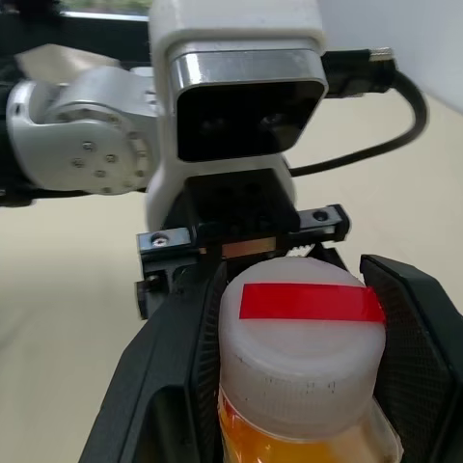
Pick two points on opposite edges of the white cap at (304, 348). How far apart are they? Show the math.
Real span: about 3.4 cm
Opposite edges: (220, 348), (383, 348)
Span in the image = 383 - 220 = 163 px
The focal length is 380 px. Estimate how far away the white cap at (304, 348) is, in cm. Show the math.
Distance from the camera = focal length * real span / span in the image = 380 * 3.4 / 163 = 7.9 cm
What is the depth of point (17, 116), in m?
0.183
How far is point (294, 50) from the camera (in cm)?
9.9
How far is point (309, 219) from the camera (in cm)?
15.1
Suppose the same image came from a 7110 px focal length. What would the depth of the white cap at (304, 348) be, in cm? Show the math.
Distance from the camera = focal length * real span / span in the image = 7110 * 3.4 / 163 = 148.3 cm
